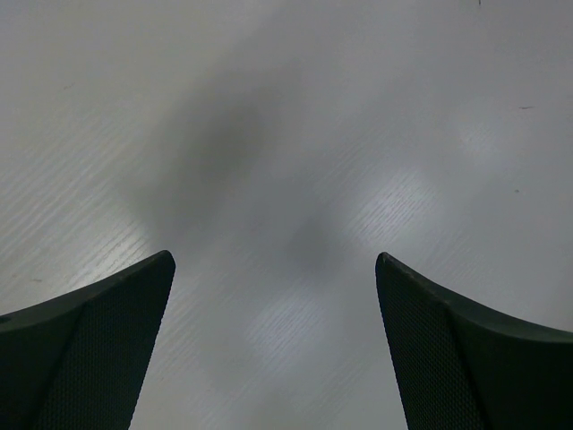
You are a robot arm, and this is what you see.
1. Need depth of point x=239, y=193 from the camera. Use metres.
0.241 metres.
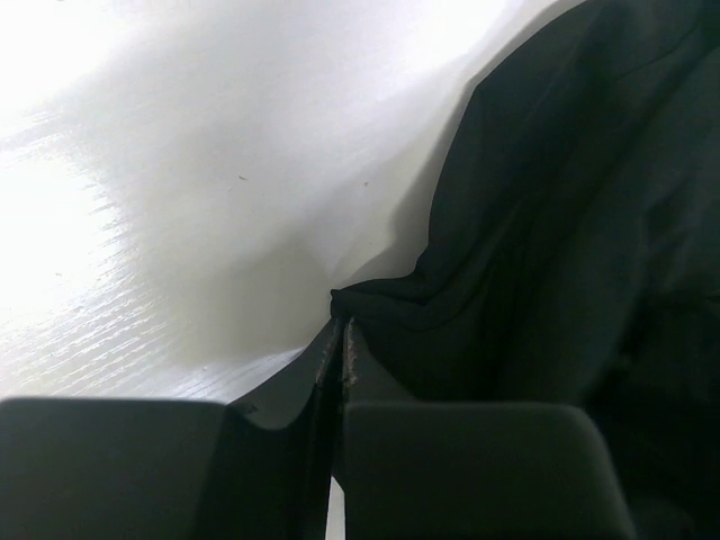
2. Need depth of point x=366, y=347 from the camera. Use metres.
0.115 metres.
